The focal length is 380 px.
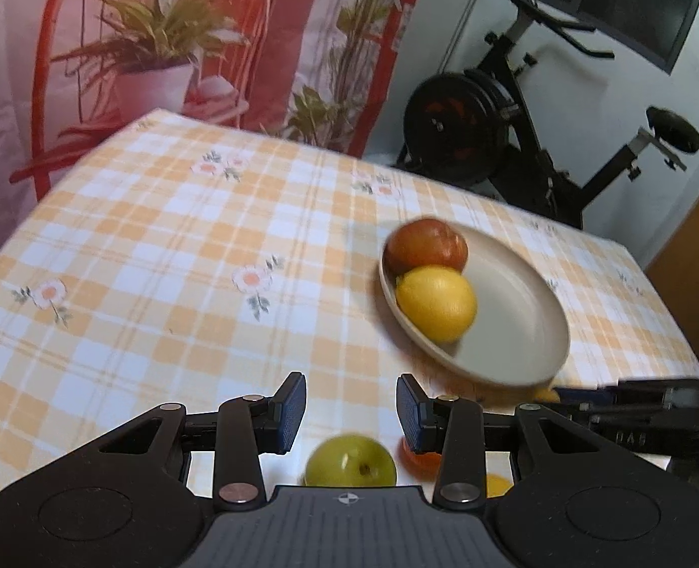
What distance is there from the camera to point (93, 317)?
0.730ft

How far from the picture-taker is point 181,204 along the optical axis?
332mm

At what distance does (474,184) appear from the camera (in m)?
1.407

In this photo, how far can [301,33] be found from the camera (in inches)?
25.08

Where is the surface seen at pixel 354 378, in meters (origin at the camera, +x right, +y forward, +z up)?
(0.003, 0.253, -0.065)

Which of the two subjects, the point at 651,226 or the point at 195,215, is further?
the point at 651,226

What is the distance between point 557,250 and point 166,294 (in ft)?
1.626

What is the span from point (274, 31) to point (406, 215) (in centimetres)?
47.2

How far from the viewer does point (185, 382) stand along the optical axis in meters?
0.215

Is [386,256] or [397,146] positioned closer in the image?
[386,256]

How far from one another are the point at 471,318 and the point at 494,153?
1.200 metres

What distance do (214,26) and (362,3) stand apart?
15.32 inches

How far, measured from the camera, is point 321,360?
25.6cm

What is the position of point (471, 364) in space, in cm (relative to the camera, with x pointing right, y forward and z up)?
(9.7, 28.3, -6.3)

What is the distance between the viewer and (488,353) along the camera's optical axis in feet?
0.976

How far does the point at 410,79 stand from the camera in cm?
143.6

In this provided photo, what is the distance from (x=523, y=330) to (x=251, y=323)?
247 mm

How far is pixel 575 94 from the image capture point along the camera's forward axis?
3.801 feet

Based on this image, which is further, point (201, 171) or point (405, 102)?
point (405, 102)

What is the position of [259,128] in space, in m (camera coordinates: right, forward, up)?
(-0.192, 0.740, 0.332)

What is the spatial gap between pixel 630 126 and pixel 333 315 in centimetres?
145.6

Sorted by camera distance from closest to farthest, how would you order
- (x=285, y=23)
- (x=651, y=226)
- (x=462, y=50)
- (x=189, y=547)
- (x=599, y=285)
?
(x=189, y=547) < (x=599, y=285) < (x=285, y=23) < (x=651, y=226) < (x=462, y=50)

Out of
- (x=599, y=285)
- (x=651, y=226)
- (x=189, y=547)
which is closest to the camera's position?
(x=189, y=547)
